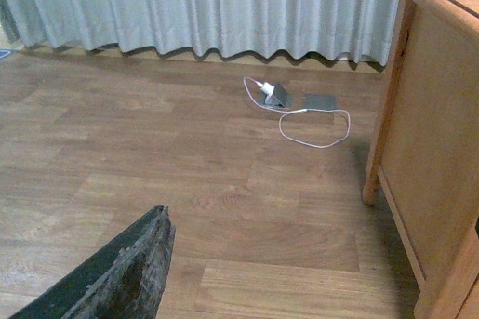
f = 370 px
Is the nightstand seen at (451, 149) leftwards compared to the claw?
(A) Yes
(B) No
(B) No

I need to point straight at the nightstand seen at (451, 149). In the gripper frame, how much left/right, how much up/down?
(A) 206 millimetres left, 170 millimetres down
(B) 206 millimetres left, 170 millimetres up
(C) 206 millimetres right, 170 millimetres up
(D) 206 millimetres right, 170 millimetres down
(D) 206 millimetres right, 170 millimetres down

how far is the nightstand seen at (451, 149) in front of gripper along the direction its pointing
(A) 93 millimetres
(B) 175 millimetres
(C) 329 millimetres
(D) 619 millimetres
(C) 329 millimetres

